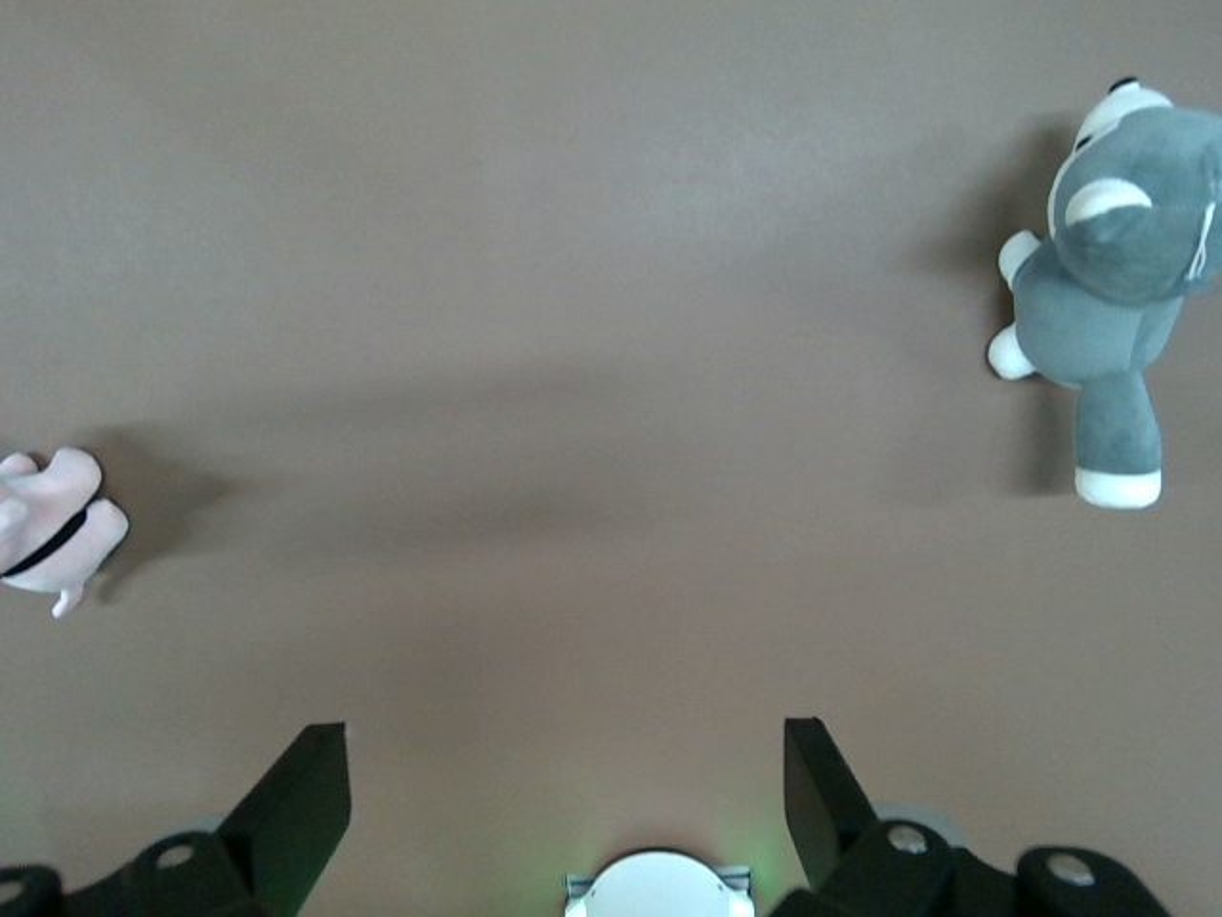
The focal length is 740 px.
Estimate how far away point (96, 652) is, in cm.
68.4
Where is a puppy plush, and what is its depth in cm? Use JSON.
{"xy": [48, 526], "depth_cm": 57.8}
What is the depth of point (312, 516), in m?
0.64
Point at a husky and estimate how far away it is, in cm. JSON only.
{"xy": [1108, 287], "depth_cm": 46.9}
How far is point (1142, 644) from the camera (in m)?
0.65
